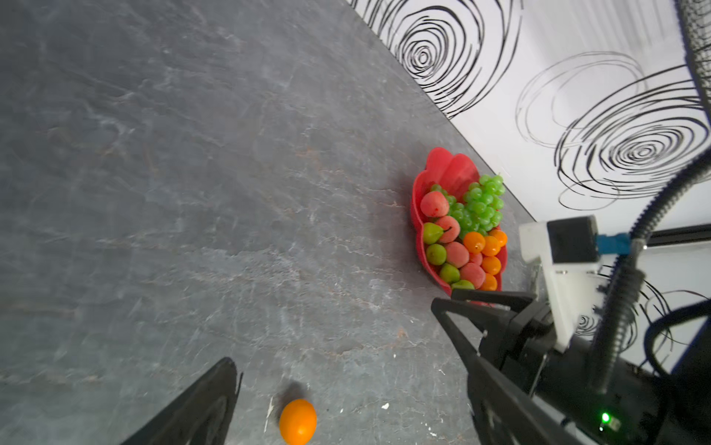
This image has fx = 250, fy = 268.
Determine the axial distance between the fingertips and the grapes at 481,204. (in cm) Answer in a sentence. Depth-wise, along the approach, the grapes at 481,204 lies in front of the fingers by 32.4 centimetres.
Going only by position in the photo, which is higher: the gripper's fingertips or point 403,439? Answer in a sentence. The gripper's fingertips are higher in the photo.
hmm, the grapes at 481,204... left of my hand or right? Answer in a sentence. The lateral correction needed for the grapes at 481,204 is to the right.
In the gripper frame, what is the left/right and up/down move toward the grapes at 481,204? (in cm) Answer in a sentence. To center the grapes at 481,204 on the tool axis, the gripper moves 21.6 centimetres to the right and 7.2 centimetres down.
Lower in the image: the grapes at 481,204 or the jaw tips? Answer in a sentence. The jaw tips are lower in the image.
